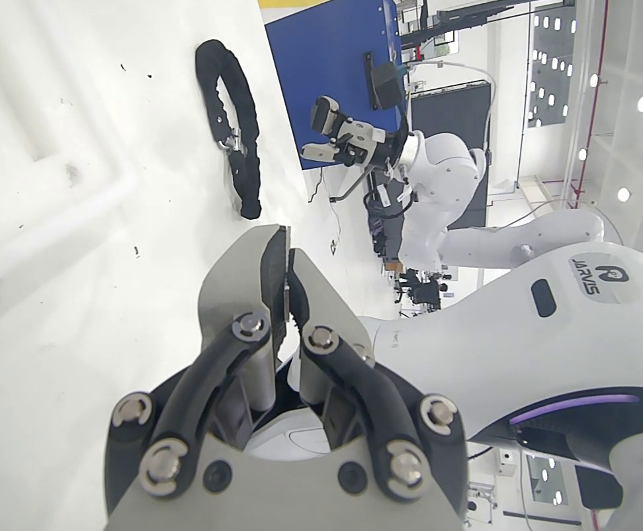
Out of the spot at pixel (151, 298) and the spot at pixel (569, 188), which is closer in?
Answer:
the spot at pixel (151, 298)
Quick one: depth of the spot at pixel (428, 430)? I need it in cm.
Answer:
7.3cm
quick check: the spot at pixel (98, 89) or the spot at pixel (260, 130) closer to cam?
Answer:
the spot at pixel (98, 89)
What's the camera's distance to the spot at pixel (616, 132)? I need it in cm.
Answer:
510.9cm
What's the range from the camera to the spot at pixel (220, 64)? I need it in cm.
Answer:
42.2cm
Estimate how far the spot at pixel (98, 89) lies from the spot at pixel (569, 188) in the physical scene. I need it in cm.
Answer:
783.0cm
